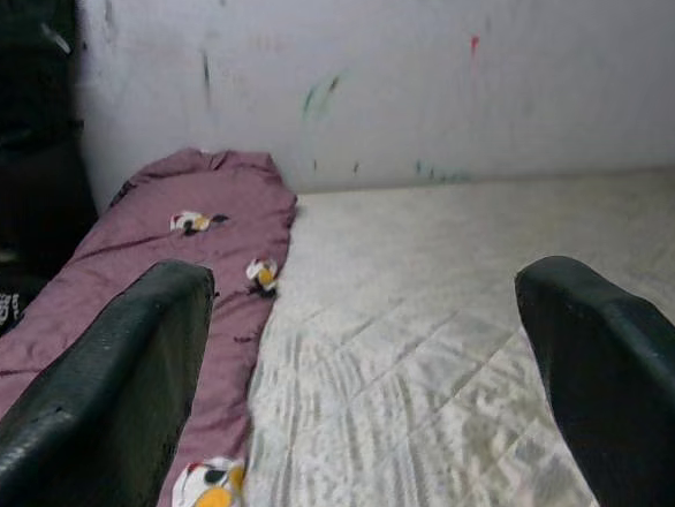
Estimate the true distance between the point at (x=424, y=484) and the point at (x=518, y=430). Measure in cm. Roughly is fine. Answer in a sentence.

The distance from the point at (x=424, y=484) to the point at (x=518, y=430) is 14 cm.

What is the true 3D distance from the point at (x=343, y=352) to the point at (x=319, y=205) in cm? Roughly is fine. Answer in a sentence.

The segment joining the point at (x=343, y=352) and the point at (x=319, y=205) has a length of 61 cm.

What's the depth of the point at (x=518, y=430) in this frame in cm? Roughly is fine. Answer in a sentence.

The distance from the camera to the point at (x=518, y=430) comes out to 55 cm.

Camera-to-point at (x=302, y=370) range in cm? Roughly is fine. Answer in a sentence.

The point at (x=302, y=370) sits 66 cm from the camera.

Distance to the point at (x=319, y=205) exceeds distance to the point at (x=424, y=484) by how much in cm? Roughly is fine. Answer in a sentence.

Subtracting the depth of the point at (x=424, y=484) from that of the point at (x=319, y=205) gives 74 cm.

